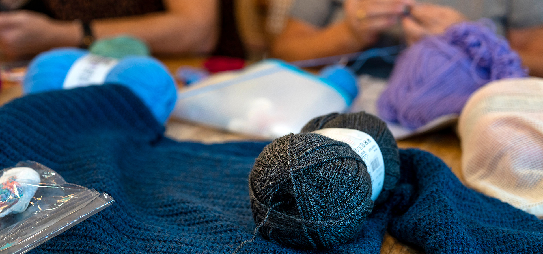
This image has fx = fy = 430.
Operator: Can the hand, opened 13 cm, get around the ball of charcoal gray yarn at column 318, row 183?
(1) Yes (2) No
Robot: (1)
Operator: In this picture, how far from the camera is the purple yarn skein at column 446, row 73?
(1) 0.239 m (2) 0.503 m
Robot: (2)
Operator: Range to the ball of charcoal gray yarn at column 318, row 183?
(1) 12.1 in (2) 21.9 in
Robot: (1)
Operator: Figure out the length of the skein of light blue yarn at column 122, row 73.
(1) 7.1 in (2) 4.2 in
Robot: (1)
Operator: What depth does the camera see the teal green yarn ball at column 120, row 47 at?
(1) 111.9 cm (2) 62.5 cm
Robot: (2)
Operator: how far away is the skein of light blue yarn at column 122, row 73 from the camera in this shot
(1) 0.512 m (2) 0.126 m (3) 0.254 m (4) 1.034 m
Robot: (1)
